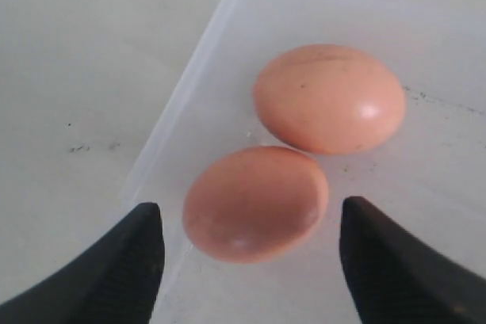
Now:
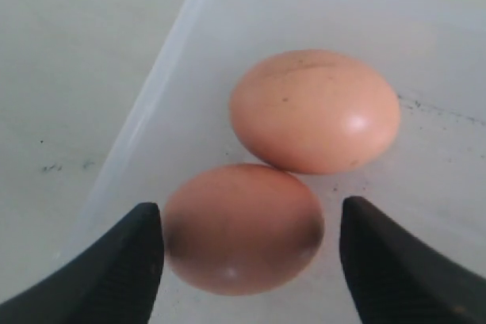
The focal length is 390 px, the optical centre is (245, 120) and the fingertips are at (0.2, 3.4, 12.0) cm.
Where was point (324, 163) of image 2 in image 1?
[336, 145]
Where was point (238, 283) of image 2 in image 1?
[248, 253]
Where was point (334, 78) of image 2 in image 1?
[347, 70]
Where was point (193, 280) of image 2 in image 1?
[210, 252]
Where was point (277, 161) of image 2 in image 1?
[293, 141]
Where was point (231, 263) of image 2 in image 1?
[245, 235]
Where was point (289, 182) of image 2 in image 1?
[303, 162]
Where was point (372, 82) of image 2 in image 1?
[381, 75]
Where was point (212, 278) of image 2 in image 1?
[226, 249]
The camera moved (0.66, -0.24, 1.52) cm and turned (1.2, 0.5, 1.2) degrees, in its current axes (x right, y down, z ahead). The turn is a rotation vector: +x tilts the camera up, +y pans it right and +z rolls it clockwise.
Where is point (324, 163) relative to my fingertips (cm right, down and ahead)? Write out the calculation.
In image 1: (336, 145)
Lens distortion: small
With the camera's turn undone = (336, 145) rotated by (-1.2, -0.5, -1.2) degrees = (333, 151)
Shift in y = 151 − 163 = -12 px
Pixels from centre = 151 − 120 = 31 px
Depth = (focal length × move down − pixels from centre × move ahead) ÷ shift = (390 × (-0.24) − 31 × 1.52) ÷ (-12) = (-93.6 − 47.12) ÷ (-12) = -140.72 ÷ (-12) = 11.7 cm
Right of the camera = (x − centre x) × depth ÷ focal length = (324 − 245) × 11.7 ÷ 390 = 2.4 cm
Down from the camera = (y − centre y) × depth ÷ focal length = (163 − 120) × 11.7 ÷ 390 = 1.3 cm
Offset = (right, down, depth) − fingertips = (2.4, 1.3, 11.7) − (0.2, 3.4, 12.0) = (2.2, -2.1, -0.3) cm
Is that point where the fingertips would close? no
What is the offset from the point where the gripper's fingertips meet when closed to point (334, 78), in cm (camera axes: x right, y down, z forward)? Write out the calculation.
In image 1: (347, 70)
Lens distortion: small
With the camera's turn undone = (347, 70) rotated by (-1.2, -0.5, -1.2) degrees = (342, 76)
Shift in x = 342 − 334 = 8 px, too small to triangulate
Estimated depth ≈ 12.2 cm
Right of the camera = (x − centre x) × depth ÷ focal length = (334 − 245) × 12.2 ÷ 390 = 2.8 cm
Down from the camera = (y − centre y) × depth ÷ focal length = (78 − 120) × 12.2 ÷ 390 = -1.3 cm
Offset = (right, down, depth) − fingertips = (2.8, -1.3, 12.2) − (0.2, 3.4, 12.0) = (2.6, -4.7, 0.2) cm
Is that point where the fingertips would close? no
